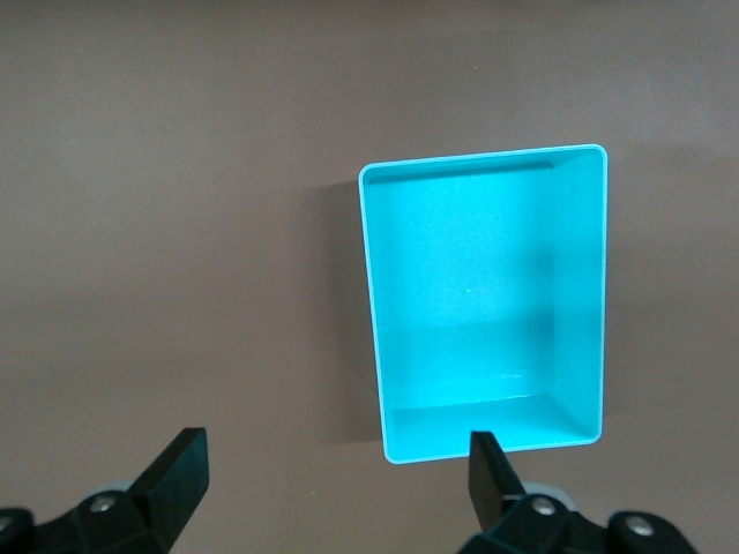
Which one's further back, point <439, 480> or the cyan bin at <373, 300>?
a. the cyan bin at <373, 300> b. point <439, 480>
b. point <439, 480>
